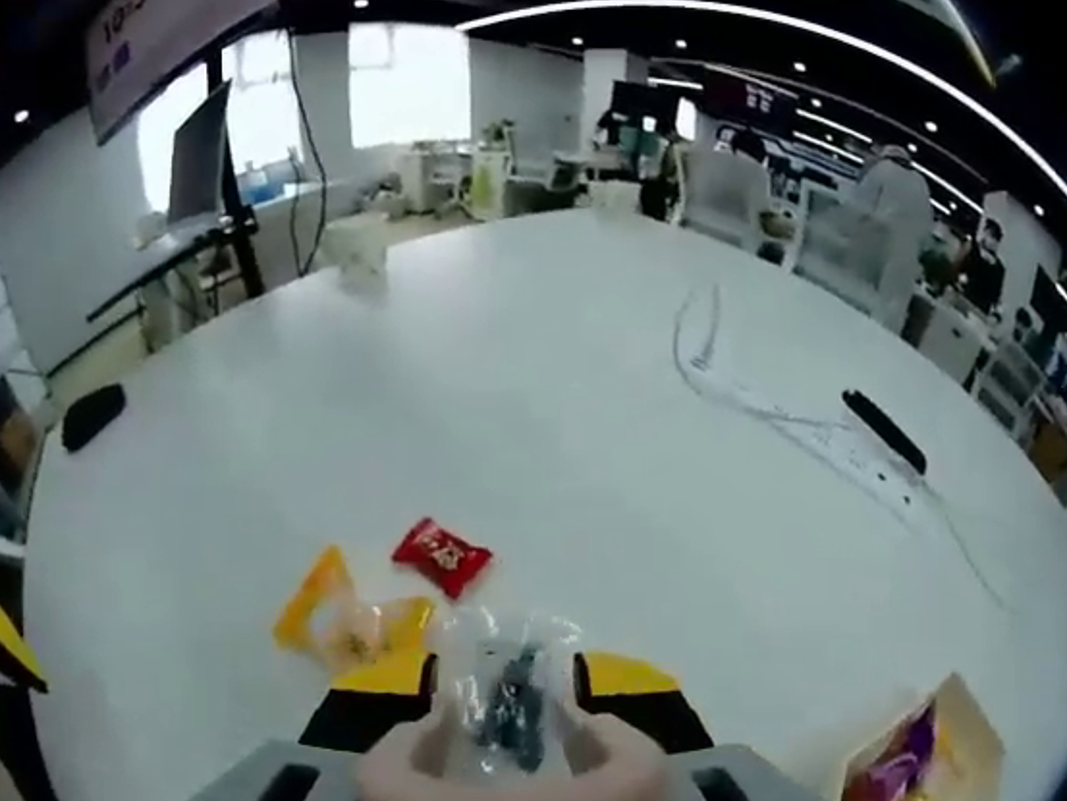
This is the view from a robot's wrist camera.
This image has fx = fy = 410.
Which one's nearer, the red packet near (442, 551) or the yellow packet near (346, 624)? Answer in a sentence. When the red packet near (442, 551) and the yellow packet near (346, 624) are compared by distance to the camera, the closer is the yellow packet.
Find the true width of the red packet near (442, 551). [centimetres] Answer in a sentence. The width of the red packet near (442, 551) is 2.4 centimetres.
